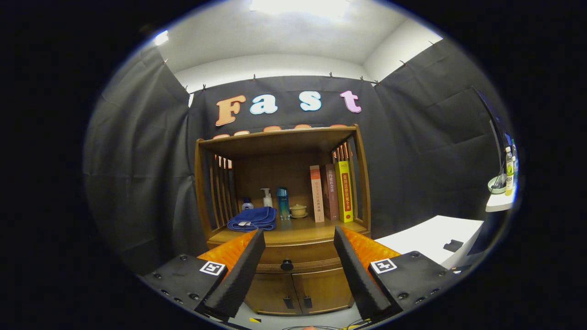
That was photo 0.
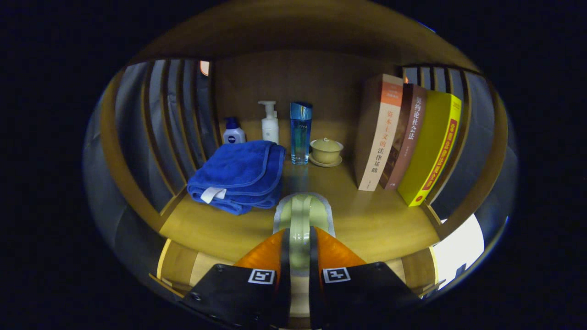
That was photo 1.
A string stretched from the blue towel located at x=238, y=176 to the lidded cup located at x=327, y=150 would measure 24.0cm.
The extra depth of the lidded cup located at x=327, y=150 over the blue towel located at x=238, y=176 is 11.9cm.
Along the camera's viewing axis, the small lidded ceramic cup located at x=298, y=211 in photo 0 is 79.6cm out.
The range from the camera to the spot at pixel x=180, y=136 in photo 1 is 27.5cm.
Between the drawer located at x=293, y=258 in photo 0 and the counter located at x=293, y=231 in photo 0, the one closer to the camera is the drawer.
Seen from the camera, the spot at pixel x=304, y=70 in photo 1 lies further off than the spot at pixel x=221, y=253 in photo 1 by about 15.3cm.
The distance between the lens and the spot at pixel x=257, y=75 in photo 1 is 35.2cm.
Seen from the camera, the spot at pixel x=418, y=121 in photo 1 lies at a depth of 22.6cm.
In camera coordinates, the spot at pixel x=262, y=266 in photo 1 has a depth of 7.6cm.
